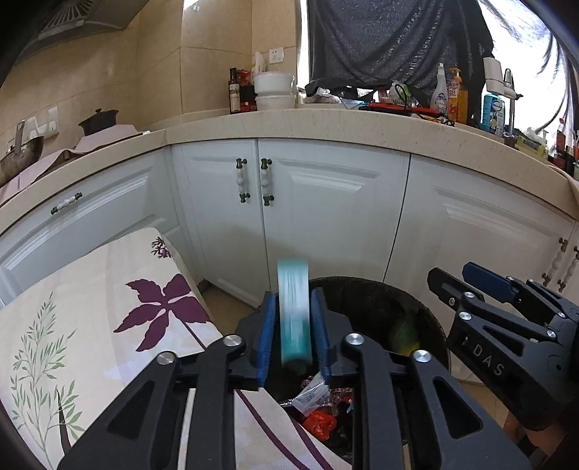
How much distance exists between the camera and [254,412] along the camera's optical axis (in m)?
0.121

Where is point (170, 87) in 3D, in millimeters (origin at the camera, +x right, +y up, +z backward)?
(-505, 644, -647)

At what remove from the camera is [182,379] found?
6.1cm

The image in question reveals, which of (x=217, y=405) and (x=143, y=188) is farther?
(x=143, y=188)

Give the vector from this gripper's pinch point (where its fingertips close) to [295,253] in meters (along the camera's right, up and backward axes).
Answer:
(0.006, 0.007, -0.462)

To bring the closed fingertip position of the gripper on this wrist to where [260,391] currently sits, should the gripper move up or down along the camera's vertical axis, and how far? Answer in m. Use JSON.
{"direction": "down", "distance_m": 0.075}

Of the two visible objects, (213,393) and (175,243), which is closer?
(213,393)

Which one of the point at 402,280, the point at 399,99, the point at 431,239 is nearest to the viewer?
the point at 431,239

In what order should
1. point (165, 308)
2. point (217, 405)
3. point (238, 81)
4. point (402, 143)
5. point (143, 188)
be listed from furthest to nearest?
point (238, 81) > point (143, 188) > point (402, 143) > point (165, 308) > point (217, 405)

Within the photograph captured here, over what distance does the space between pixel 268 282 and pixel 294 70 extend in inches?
37.54

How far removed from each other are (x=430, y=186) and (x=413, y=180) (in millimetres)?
35

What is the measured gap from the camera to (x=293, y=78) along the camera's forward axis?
78.4cm

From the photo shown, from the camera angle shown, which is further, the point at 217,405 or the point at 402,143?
the point at 402,143

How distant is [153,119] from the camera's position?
789 millimetres

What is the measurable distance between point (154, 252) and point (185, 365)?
27.8cm

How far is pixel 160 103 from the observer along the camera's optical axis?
28.19 inches

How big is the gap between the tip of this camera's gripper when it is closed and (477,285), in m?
0.154

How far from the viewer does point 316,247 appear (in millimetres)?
545

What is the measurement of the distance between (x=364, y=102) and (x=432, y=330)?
86.0cm

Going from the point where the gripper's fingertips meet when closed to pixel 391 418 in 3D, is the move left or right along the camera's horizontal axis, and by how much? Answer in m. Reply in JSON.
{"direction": "right", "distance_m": 0.026}

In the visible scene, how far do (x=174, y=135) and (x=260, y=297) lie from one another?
0.642m

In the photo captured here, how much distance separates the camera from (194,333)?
17.7 centimetres

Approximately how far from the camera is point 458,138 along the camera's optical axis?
0.248 metres

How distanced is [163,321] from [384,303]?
0.308 metres

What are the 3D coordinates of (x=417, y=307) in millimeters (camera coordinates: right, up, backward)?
(182, -94, -280)

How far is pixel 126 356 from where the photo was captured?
14.4cm

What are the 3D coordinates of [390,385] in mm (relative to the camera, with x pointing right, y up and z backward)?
(29, -43, -52)
